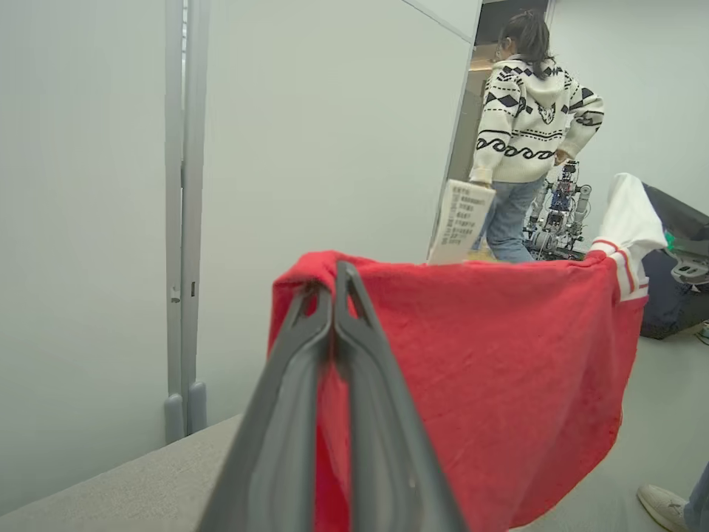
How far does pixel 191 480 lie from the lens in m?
0.415

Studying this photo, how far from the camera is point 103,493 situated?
0.382 meters

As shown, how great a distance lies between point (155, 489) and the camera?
398mm

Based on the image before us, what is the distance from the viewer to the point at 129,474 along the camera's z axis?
0.408 metres

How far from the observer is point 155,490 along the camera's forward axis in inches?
15.62
